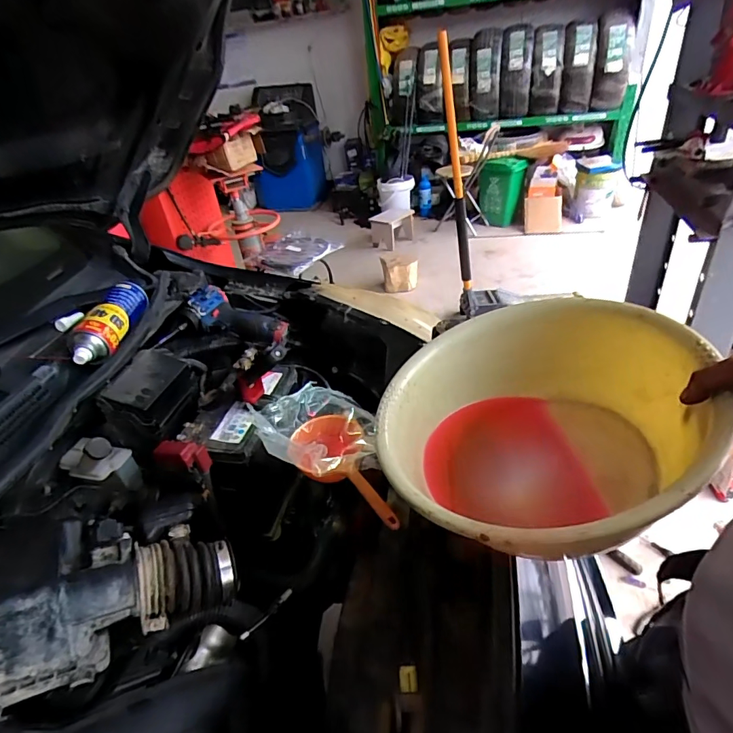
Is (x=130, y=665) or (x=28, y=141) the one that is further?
(x=28, y=141)

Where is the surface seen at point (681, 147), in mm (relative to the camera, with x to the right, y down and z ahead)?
(940, -654, 1389)

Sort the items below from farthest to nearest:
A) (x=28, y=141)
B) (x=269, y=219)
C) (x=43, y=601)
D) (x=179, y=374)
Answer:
(x=269, y=219) → (x=179, y=374) → (x=28, y=141) → (x=43, y=601)

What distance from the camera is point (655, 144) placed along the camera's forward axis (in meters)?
1.495

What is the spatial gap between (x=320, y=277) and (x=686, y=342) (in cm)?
228.7

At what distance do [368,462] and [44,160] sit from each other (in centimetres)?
63.7

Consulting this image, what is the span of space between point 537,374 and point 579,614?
1.156 ft

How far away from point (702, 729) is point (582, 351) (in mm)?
417

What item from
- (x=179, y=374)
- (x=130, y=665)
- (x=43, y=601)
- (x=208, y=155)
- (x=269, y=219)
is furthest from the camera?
(x=269, y=219)

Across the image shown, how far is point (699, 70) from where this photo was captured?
144.0cm

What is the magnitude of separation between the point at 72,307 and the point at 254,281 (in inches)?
14.23

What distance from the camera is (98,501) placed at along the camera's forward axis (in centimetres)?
83.5

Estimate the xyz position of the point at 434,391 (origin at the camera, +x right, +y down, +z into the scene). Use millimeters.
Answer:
(96, 35, 658)

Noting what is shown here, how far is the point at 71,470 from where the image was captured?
76.6 cm

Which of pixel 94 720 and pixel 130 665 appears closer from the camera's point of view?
pixel 94 720

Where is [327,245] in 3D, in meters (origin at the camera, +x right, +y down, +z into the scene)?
(-0.185, -0.574, 2.201)

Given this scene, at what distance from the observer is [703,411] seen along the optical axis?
0.450 m

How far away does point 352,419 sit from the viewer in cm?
70.9

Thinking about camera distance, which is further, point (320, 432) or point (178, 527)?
point (320, 432)

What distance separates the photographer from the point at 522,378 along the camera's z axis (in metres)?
0.670

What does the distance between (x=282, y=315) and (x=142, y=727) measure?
0.738 m

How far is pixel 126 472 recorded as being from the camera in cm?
77.0

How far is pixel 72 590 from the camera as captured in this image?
470 mm
